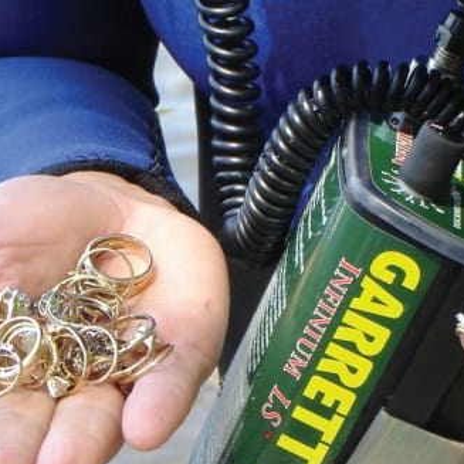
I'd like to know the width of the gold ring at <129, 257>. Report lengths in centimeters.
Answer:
2.3 cm.
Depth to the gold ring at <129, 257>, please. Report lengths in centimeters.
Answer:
60.9 cm.
